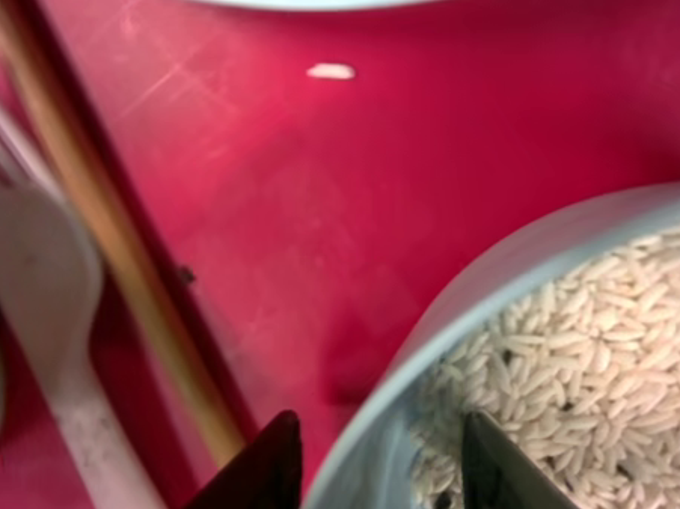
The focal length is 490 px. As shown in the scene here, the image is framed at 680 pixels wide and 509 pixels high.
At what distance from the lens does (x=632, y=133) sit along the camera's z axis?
80 millimetres

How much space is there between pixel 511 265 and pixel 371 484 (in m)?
0.049

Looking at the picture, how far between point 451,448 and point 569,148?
6.1 centimetres

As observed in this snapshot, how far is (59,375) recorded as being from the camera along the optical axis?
10.7cm

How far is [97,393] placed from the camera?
10.9 centimetres

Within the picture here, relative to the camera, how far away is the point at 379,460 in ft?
0.304

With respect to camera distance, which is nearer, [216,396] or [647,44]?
[647,44]

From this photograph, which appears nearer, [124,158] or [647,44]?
[647,44]

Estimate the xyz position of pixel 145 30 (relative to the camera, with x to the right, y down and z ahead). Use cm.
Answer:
(-3.4, -4.0, 9.0)

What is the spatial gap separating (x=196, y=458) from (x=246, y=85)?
87 mm

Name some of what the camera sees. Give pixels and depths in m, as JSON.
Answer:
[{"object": "white fork", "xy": [41, 288], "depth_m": 0.106}, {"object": "pale blue bowl", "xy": [507, 288], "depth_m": 0.080}]

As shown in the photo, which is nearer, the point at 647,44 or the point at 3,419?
the point at 647,44

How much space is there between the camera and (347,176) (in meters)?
0.092

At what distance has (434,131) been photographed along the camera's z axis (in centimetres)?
8.6

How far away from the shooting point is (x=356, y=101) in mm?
87

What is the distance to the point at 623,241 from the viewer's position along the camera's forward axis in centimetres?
7.7

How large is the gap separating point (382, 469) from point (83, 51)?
9.6 centimetres

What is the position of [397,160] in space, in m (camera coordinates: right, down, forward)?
(0.011, -0.017, 0.089)
